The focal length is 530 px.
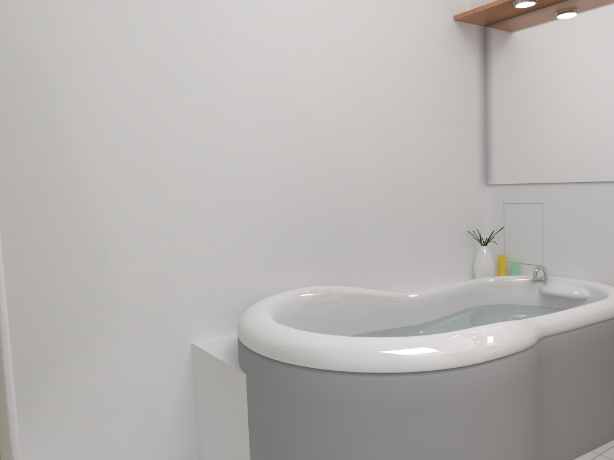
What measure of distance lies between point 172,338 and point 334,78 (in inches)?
52.2

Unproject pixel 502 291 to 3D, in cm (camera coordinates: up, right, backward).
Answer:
(-32, 100, -273)

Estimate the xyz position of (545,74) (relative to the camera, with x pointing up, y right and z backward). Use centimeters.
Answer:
(79, 122, -271)

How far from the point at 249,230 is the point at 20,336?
2.97 feet

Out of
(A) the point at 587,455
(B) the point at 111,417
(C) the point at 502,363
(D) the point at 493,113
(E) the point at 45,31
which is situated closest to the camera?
(C) the point at 502,363

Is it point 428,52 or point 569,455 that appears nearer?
point 569,455

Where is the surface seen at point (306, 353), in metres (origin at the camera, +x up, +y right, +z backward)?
(-0.34, 0.00, -1.48)

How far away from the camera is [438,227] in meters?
2.84

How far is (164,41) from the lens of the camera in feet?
6.43

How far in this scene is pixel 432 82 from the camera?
2.77 m

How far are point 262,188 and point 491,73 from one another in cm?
159

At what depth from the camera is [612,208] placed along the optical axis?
251 cm

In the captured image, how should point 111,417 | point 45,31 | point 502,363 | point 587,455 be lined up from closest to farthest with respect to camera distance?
point 502,363 → point 45,31 → point 111,417 → point 587,455

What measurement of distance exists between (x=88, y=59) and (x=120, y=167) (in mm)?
377

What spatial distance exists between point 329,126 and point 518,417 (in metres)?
1.42

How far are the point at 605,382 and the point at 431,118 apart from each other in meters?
1.46

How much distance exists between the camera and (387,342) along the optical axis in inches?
57.1

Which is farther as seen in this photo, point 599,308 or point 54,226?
point 599,308

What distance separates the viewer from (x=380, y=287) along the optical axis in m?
2.63

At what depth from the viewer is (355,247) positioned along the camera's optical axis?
253 centimetres

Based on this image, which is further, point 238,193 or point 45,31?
point 238,193

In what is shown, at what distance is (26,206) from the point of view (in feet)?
5.67

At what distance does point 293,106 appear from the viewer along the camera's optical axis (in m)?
2.29
